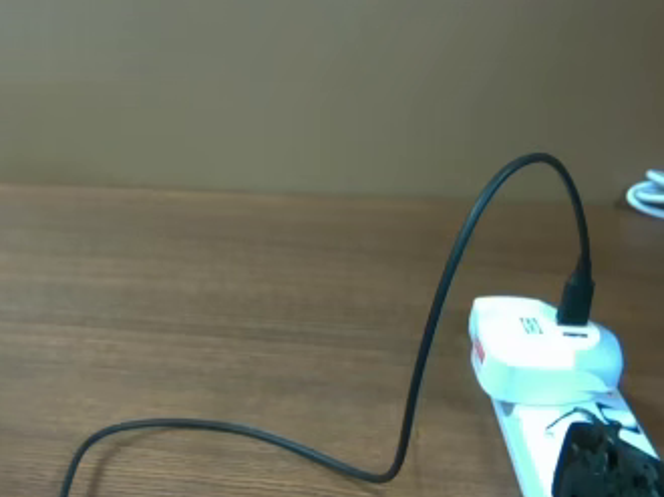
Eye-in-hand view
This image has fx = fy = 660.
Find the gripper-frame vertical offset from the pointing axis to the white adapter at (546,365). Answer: down 0.136 m
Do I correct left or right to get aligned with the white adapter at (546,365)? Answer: right
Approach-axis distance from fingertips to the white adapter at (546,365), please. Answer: 0.196 m
